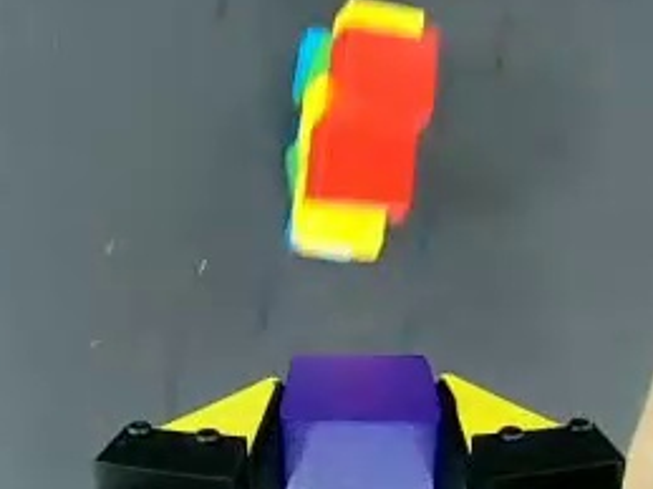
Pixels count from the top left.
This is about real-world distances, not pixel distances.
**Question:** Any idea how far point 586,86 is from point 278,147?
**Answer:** 19.5 centimeters.

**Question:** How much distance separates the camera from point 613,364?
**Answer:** 32.7 centimeters.

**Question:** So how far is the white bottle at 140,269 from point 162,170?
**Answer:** Not in frame.

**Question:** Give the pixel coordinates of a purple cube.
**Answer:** 356,472

